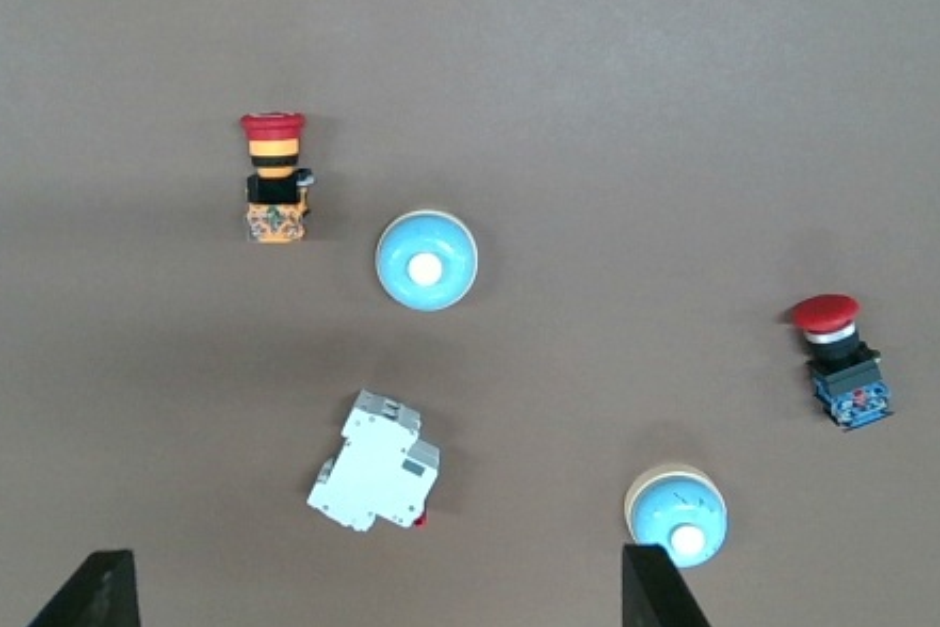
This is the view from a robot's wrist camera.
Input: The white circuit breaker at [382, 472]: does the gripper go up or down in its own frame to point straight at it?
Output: Down.
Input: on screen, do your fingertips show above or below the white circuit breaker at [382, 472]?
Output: Below.
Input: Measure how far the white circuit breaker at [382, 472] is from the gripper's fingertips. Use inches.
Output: 14.2 inches.
